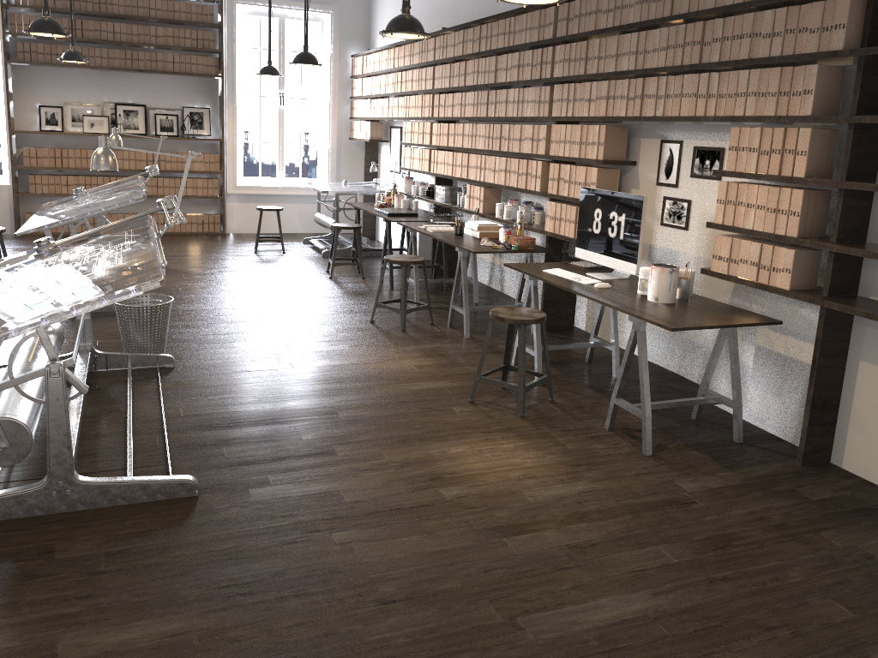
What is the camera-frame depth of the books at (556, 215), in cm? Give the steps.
Edge pixels: (556, 202), (553, 232)
Real size across the view ≈ 22.8 cm
Apparent size = sqrt((556 - 553)^2 + (232 - 202)^2) = 30 px
Focal length ≈ 760 px
Depth = focal length * real size / apparent size = 760 * 22.8 / 30 = 577.6 cm
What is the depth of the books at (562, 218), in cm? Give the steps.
Edge pixels: (564, 203), (559, 234)
Real size across the view ≈ 23.2 cm
Apparent size = sqrt((564 - 559)^2 + (234 - 203)^2) = 31 px
Depth = focal length * real size / apparent size = 760 * 23.2 / 31 = 568.8 cm
